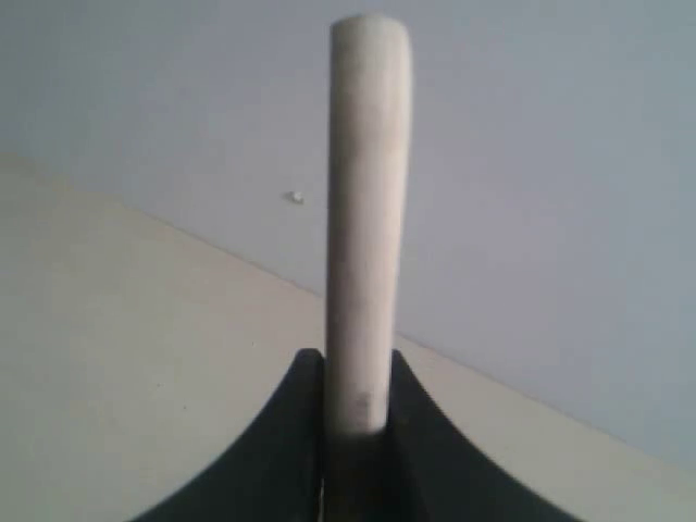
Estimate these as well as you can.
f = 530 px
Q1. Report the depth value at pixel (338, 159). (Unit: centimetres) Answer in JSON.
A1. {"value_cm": 7.8}

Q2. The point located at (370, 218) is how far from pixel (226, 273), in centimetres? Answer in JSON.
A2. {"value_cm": 63.5}

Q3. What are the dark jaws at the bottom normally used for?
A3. gripping and holding objects

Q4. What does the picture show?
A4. A pale, rod-like object with a rounded end stands upright between dark gripper jaws, in front of a plain grey and beige background.

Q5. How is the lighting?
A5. dim and muted

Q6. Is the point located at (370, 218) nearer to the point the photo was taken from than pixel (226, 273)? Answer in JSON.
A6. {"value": true}

